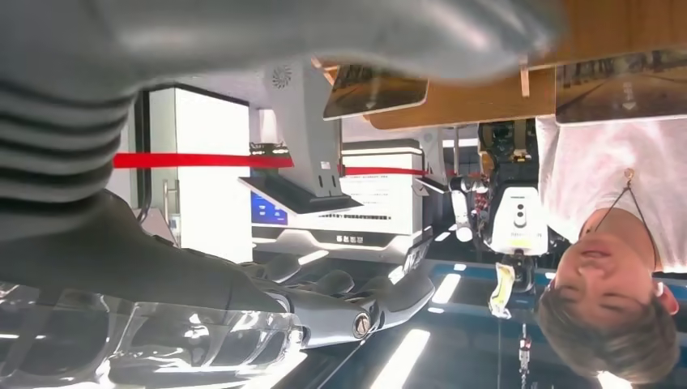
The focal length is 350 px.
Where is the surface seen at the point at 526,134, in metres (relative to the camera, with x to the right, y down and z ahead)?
(1.063, -0.369, 2.000)

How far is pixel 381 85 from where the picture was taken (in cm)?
17.5

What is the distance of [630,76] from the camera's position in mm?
157

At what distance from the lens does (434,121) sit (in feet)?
0.724

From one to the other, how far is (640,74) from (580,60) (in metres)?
0.025

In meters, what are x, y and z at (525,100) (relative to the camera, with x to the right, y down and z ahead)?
(0.103, -0.056, 0.195)

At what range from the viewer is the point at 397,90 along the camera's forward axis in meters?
0.167

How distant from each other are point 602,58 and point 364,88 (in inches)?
4.46

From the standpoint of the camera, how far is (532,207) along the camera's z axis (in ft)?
6.240

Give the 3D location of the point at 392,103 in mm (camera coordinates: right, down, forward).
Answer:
(23, -45, 164)

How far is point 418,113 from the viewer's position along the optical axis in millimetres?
227

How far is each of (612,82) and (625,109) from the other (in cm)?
1.5

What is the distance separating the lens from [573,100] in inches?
6.33

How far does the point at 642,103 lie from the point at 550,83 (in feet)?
0.157

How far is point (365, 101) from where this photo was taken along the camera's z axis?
0.174 meters

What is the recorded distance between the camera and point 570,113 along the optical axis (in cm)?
15.8
